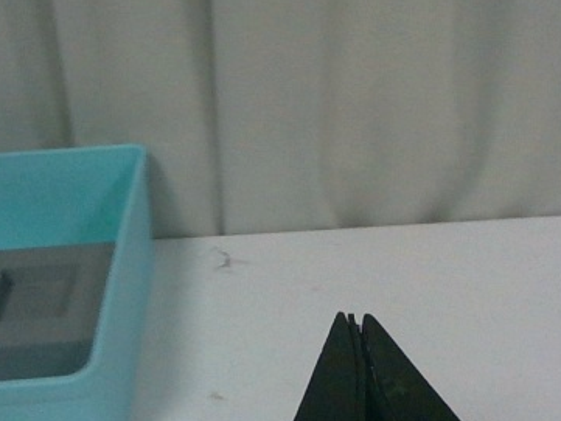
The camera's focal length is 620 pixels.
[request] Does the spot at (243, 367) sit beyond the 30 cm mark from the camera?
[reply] Yes.
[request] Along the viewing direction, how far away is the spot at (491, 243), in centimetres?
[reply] From the lens, the spot at (491, 243) is about 54.1 cm away.
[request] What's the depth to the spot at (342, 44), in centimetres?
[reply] The estimated depth of the spot at (342, 44) from the camera is 45.1 cm.
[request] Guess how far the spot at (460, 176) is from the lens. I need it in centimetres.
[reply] In this image, the depth of the spot at (460, 176) is roughly 53.7 cm.
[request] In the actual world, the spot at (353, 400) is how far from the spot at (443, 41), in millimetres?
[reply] Measured point to point, the spot at (353, 400) and the spot at (443, 41) are 420 mm apart.
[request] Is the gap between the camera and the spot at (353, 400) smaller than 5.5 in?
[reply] Yes.
